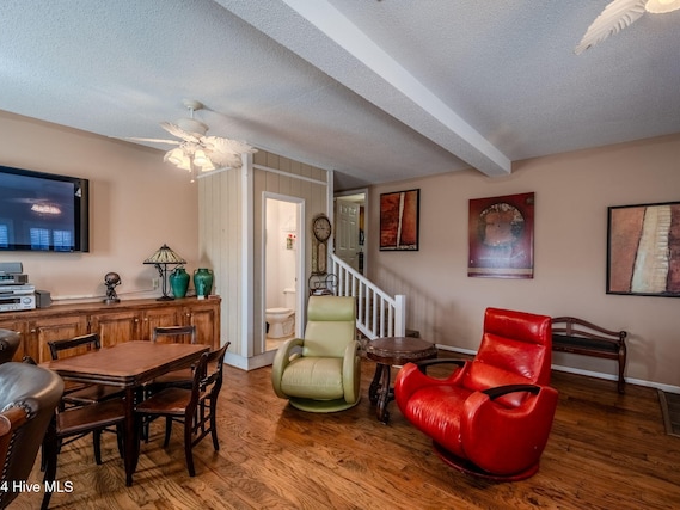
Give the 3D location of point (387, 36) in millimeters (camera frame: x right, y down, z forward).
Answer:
(297, -1355, 2067)

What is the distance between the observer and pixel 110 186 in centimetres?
408

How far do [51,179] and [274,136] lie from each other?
2376 millimetres

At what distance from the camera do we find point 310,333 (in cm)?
350

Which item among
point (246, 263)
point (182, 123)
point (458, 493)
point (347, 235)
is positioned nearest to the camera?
point (458, 493)

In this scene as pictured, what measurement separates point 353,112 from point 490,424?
273 centimetres

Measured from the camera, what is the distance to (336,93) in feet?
9.15

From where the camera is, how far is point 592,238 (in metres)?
4.01

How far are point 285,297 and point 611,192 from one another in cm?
508

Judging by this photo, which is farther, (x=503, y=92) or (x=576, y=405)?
(x=576, y=405)

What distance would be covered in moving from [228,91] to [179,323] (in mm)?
2752

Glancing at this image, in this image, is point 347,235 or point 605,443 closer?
point 605,443

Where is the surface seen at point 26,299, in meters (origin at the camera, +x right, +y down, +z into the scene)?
(-2.90, 0.41, 3.15)

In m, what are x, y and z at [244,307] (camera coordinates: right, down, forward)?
(-1.17, 0.65, 4.13)

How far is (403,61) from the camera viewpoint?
2324mm

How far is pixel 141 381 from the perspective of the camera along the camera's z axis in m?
2.04

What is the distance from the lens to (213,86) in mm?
2683

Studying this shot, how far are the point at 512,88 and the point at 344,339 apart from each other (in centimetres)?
268

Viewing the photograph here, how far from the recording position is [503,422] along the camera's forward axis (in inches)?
77.6

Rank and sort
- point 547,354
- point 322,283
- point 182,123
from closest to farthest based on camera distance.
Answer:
point 547,354, point 182,123, point 322,283

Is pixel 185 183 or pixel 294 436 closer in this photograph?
pixel 294 436

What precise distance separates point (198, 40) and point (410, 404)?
2807 millimetres

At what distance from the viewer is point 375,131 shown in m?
3.62
